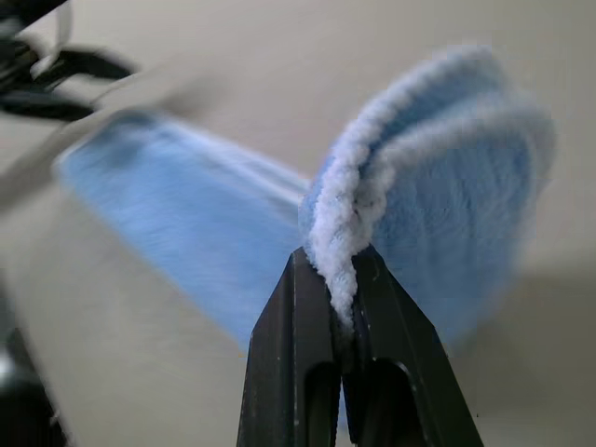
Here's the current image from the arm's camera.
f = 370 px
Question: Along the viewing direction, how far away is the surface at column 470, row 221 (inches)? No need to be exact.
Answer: 4 inches.

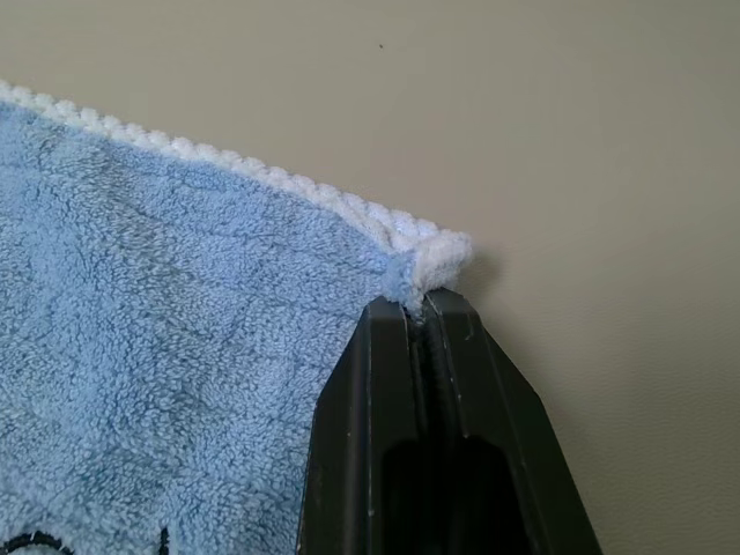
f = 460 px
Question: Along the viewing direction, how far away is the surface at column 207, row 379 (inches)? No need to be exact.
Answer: 3 inches.

